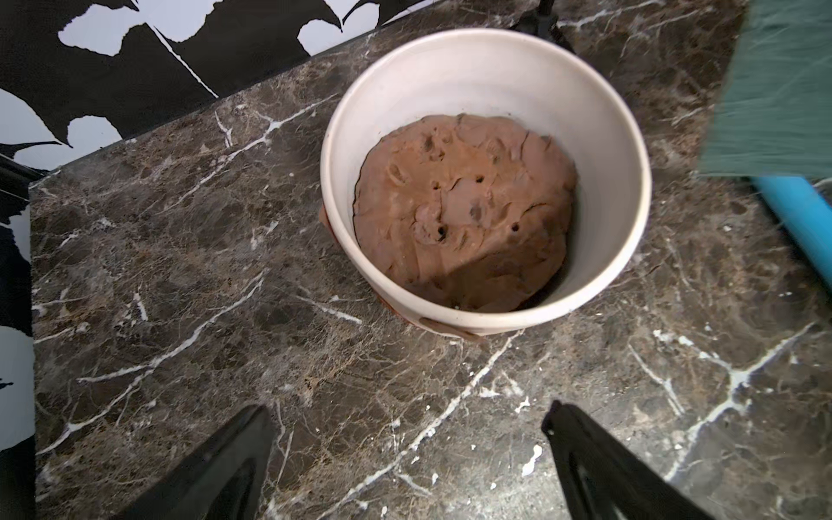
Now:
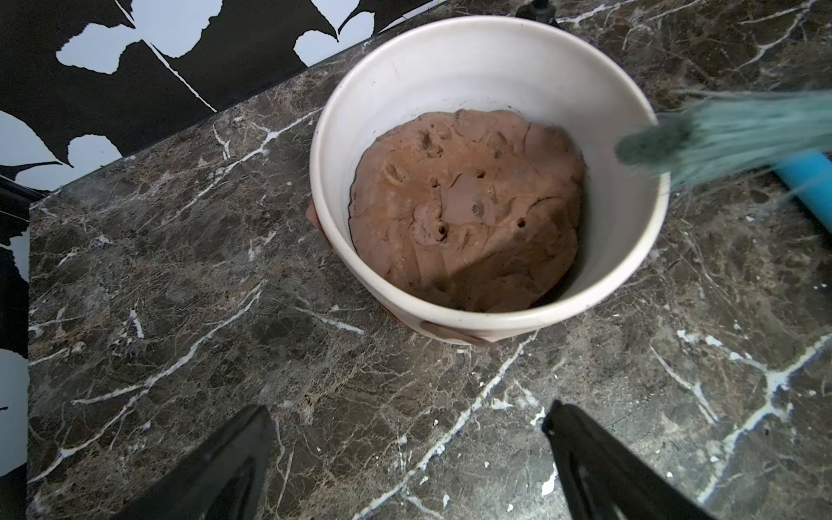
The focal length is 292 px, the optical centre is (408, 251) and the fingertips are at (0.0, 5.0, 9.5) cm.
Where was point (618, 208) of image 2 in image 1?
[606, 215]
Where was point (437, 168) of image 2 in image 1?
[438, 171]
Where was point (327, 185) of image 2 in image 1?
[336, 183]
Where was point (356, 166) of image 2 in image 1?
[361, 165]
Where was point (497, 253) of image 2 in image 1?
[491, 255]
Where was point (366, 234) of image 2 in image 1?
[370, 232]
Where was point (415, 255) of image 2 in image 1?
[415, 253]
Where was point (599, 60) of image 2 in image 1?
[596, 82]
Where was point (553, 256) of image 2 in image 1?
[543, 259]
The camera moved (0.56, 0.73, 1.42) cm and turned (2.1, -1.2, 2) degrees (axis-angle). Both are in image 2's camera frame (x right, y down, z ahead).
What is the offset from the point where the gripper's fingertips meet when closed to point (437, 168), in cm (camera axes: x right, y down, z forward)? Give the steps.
Same point in image 1: (438, 171)
Lens distortion: small
Corrected for the turn = (438, 171) rotated by (-2.1, 1.2, -2) degrees = (441, 181)
Shift in y = 181 - 168 = 13 px
Pixels from centre = 181 - 251 = -70 px
Depth = (focal length × move down - pixels from centre × move ahead) / shift = (292 × 0.73 - (-70) × 1.42) / 13 = (213.16 - (-99.4)) / 13 = 312.56 / 13 = 24.0 cm
Right of the camera ≈ 2.3 cm
Down from the camera ≈ -6.4 cm
Offset = (right, down, depth) - fingertips = (2.3, -6.4, 24.0) - (0.0, 5.0, 9.5) = (2.3, -11.4, 14.5) cm
If I closed now, would that point be between the fingertips? no
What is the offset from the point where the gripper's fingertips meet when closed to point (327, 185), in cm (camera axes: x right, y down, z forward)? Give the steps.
Same point in image 1: (336, 183)
Lens distortion: small
Corrected for the turn = (336, 183) rotated by (-2.1, 1.2, -2) degrees = (341, 197)
Shift in x = 341 - 327 = 14 px
Pixels from centre = 341 - 408 = -67 px
Depth = (focal length × move right - pixels from centre × move ahead) / shift = (292 × 0.56 - (-67) × 1.42) / 14 = (163.52 - (-95.14)) / 14 = 258.66 / 14 = 18.5 cm
Right of the camera ≈ -5.1 cm
Down from the camera ≈ -3.9 cm
Offset = (right, down, depth) - fingertips = (-5.1, -3.9, 18.5) - (0.0, 5.0, 9.5) = (-5.1, -8.9, 9.0) cm
If I closed now, would that point be between the fingertips? no
